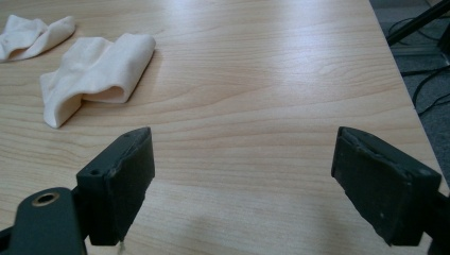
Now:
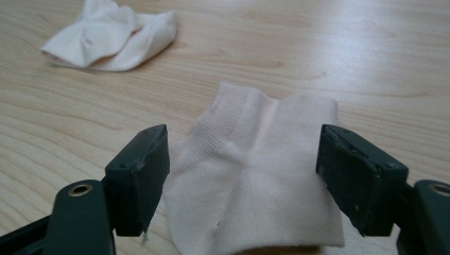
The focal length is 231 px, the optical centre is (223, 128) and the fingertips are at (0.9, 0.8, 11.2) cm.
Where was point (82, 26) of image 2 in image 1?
[5, 35]
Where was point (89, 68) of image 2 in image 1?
[9, 60]
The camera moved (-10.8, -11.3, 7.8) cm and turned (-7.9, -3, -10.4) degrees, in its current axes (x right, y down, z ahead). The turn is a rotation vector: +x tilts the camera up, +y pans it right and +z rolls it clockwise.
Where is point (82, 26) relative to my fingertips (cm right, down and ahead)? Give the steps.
Same point in image 1: (5, 35)
Lens distortion: small
With the camera's turn undone = (5, 35) rotated by (7.9, 3, 10.4) degrees = (34, -38)
Parallax in y = -38 - 26 = -64 px
Pixels from centre = -38 - 128 = -166 px
Depth = (focal length * move down - pixels from centre * move ahead) / parallax = (231 * (-11.3) - (-166) * 7.8) / (-64) = (-2610.3 - (-1294.8)) / (-64) = -1315.5 / (-64) = 20.6 cm
Right of the camera: about -12.8 cm
Down from the camera: about -9.2 cm
Offset = (right, down, depth) - fingertips = (-12.8, -9.2, 20.6) - (0.9, 0.8, 11.2) = (-13.7, -10.0, 9.4) cm
Between the fingers? no
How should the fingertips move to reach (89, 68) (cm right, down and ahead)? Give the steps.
Same point in image 1: (9, 60)
Lens distortion: small
With the camera's turn undone = (9, 60) rotated by (7.9, 3, 10.4) degrees = (37, -10)
Parallax in y = -10 - 68 = -78 px
Pixels from centre = -10 - 128 = -138 px
Depth = (focal length * move down - pixels from centre * move ahead) / parallax = (231 * (-11.3) - (-138) * 7.8) / (-78) = (-2610.3 - (-1076.4)) / (-78) = -1533.9 / (-78) = 19.7 cm
Right of the camera = (x - centre x) * depth / focal length = (89 - 223) * 19.7 / 231 = -11.4 cm
Down from the camera = (y - centre y) * depth / focal length = (68 - 128) * 19.7 / 231 = -5.1 cm
Offset = (right, down, depth) - fingertips = (-11.4, -5.1, 19.7) - (0.9, 0.8, 11.2) = (-12.3, -5.9, 8.5) cm
Between the fingers? no
